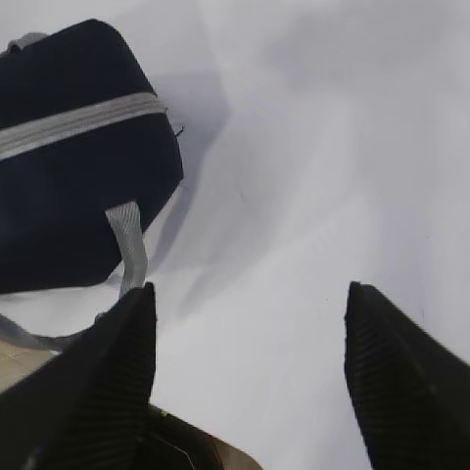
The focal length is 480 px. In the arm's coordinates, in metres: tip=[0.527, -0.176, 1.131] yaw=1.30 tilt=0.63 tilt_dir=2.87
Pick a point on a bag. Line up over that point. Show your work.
Bag: pixel (61, 164)
Going straight down, the gripper lands at: (243, 317)
Offset right in the picture ≈ -0.107 m
Offset up in the picture ≈ 0.090 m
Picture right, in the arm's axes = (cos(yaw), sin(yaw)) = (cos(1.30), sin(1.30)) = (0.267, 0.964)
Picture up, in the arm's axes = (-sin(yaw), cos(yaw)) = (-0.964, 0.267)
Move = offset right × picture right + offset up × picture up = -0.107 × (0.267, 0.964) + 0.090 × (-0.964, 0.267) = (-0.115, -0.079) m
Goal = tip + move = (0.527, -0.176) + (-0.115, -0.079) = (0.412, -0.255) m
Length of the move = √((-0.115)² + (-0.079)²) = 0.140 m
Already lined up (within 0.02 m)? 0.140 ≥ 0.02, so no
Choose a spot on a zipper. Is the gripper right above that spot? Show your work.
Zipper: pixel (4, 144)
Going straight down, the gripper lands at: (243, 317)
Offset right in the picture ≈ -0.135 m
Offset up in the picture ≈ 0.097 m
Picture right, in the arm's axes = (cos(yaw), sin(yaw)) = (cos(1.30), sin(1.30)) = (0.267, 0.964)
Picture up, in the arm's axes = (-sin(yaw), cos(yaw)) = (-0.964, 0.267)
Move = offset right × picture right + offset up × picture up = -0.135 × (0.267, 0.964) + 0.097 × (-0.964, 0.267) = (-0.130, -0.104) m
Goal = tip + move = (0.527, -0.176) + (-0.130, -0.104) = (0.397, -0.280) m
Length of the move = √((-0.130)² + (-0.104)²) = 0.166 m
Lined up (within 0.02 m)? 0.166 ≥ 0.02, so no
